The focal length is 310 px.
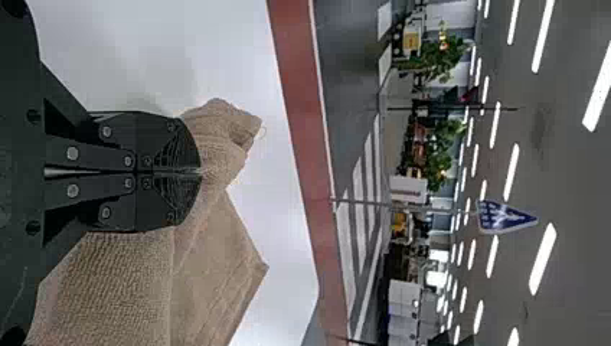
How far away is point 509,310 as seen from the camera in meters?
5.546

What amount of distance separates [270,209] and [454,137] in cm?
1399.2

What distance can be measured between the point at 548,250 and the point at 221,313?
520.3 centimetres

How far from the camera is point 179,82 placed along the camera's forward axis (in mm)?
321

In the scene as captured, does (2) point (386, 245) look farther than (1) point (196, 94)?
Yes

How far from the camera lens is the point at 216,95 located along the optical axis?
0.377m

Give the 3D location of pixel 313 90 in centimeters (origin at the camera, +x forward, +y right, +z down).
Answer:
(300.3, 7.4, -78.4)

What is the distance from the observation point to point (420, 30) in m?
7.768

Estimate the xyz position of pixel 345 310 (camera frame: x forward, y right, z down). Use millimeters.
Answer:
(4888, 620, 2186)

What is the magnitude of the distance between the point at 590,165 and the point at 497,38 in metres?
6.671

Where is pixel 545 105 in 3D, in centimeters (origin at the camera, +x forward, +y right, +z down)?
(478.4, 371.3, -101.8)

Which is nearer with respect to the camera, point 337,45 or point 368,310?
point 337,45

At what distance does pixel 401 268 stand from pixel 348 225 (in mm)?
4820

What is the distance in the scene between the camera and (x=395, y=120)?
8.829 m

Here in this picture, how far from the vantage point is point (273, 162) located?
516 mm

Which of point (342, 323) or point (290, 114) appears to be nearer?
point (290, 114)

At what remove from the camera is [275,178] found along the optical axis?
20.86 inches

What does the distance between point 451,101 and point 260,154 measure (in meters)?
6.586

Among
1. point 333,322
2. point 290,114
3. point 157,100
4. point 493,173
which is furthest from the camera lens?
point 493,173

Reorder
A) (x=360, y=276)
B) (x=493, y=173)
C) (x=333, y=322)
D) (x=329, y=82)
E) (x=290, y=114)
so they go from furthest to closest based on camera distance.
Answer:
(x=493, y=173) → (x=360, y=276) → (x=333, y=322) → (x=329, y=82) → (x=290, y=114)

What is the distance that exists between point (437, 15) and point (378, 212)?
31.017 feet

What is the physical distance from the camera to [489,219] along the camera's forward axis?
2.933 meters

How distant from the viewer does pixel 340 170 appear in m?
4.047
